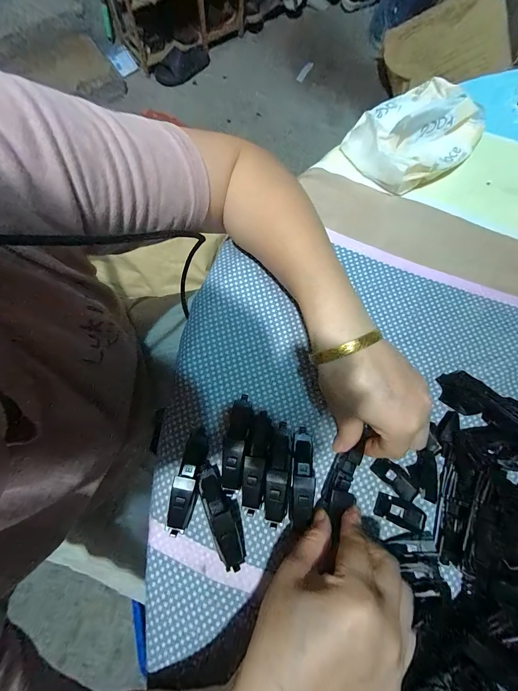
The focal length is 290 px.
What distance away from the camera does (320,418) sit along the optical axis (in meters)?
0.262

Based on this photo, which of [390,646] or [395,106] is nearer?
[390,646]

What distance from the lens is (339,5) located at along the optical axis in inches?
71.52

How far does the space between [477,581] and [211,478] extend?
0.719ft

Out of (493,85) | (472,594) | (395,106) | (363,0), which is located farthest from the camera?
(363,0)

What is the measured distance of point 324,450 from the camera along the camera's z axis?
0.255 m

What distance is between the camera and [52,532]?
26.7 cm

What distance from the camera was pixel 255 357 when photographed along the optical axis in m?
0.274

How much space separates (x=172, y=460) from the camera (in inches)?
9.81

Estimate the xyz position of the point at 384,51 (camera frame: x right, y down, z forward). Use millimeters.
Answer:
(681, -1599, 1560)

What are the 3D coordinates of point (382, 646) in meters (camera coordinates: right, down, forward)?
(0.062, 0.151, 0.144)

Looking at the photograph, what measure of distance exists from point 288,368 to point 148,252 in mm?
744

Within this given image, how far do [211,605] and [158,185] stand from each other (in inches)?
12.98

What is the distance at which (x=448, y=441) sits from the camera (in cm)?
24.9

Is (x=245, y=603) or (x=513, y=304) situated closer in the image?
(x=245, y=603)

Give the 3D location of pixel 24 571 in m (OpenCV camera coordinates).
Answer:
(-0.189, 0.181, 0.230)

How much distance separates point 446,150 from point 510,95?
6.81 inches

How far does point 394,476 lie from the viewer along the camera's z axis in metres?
0.251

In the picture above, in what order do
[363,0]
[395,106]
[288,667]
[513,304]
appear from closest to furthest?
[288,667] < [513,304] < [395,106] < [363,0]

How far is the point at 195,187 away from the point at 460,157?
0.979ft

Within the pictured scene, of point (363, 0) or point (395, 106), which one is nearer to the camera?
point (395, 106)

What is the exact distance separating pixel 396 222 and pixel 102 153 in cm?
29.4

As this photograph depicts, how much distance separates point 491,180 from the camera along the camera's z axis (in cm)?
33.0
